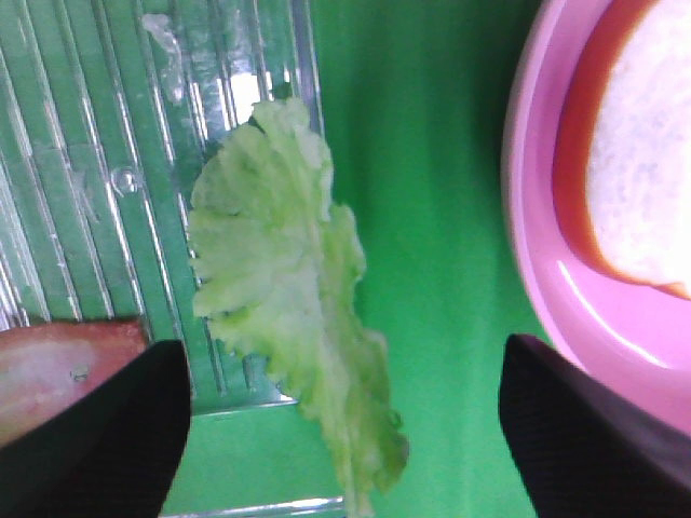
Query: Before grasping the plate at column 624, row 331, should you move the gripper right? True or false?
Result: True
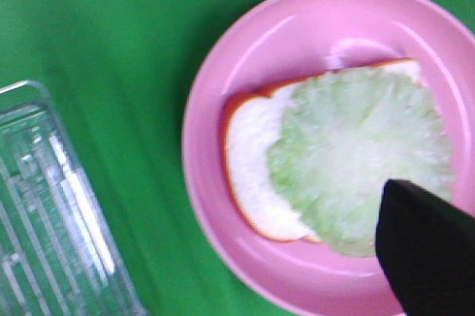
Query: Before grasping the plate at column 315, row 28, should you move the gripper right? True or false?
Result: True
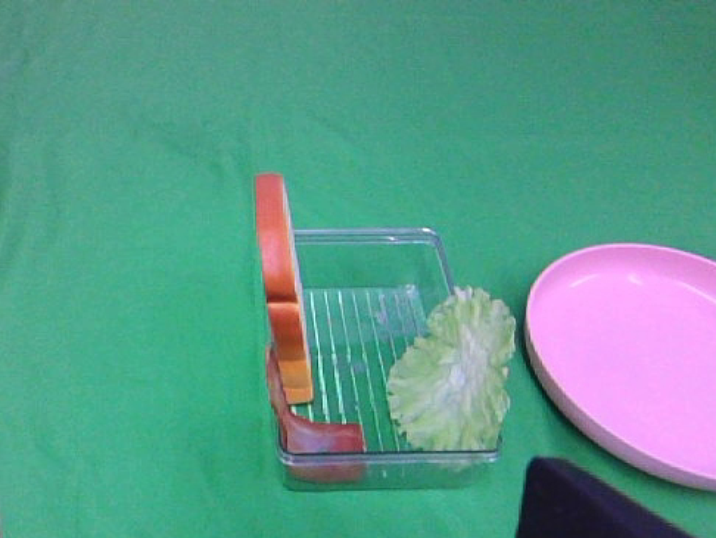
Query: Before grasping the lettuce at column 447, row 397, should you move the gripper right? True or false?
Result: True
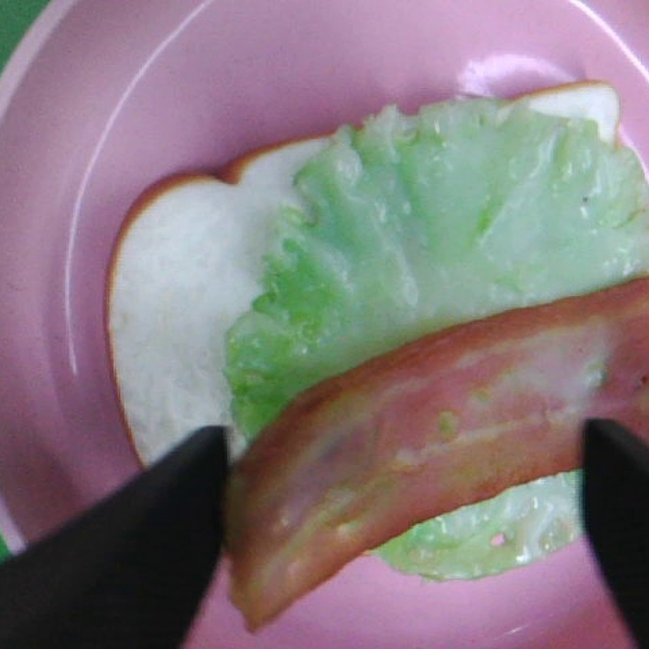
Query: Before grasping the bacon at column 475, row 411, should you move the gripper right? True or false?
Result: True
